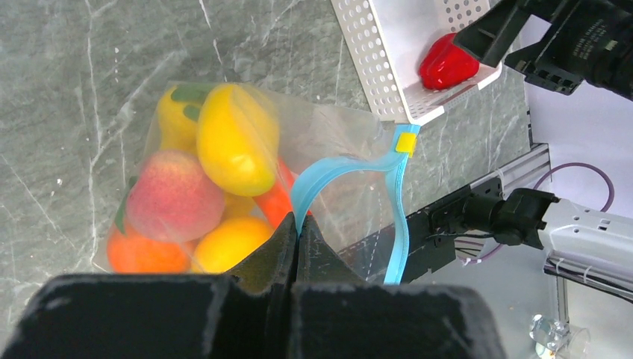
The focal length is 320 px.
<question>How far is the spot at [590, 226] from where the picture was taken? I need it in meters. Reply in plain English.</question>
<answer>From the lens, the spot at [590, 226] is about 0.421 m away.</answer>
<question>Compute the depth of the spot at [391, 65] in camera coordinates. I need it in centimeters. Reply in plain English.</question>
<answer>The spot at [391, 65] is at a depth of 39.0 cm.</answer>
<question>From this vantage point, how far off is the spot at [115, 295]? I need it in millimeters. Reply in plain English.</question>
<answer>The spot at [115, 295] has a depth from the camera of 33 mm.</answer>
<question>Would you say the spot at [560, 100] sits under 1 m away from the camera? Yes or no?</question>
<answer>yes</answer>
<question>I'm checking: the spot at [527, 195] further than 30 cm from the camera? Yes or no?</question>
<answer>yes</answer>
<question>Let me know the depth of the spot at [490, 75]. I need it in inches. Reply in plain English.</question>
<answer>The camera sees the spot at [490, 75] at a depth of 18.8 in.</answer>
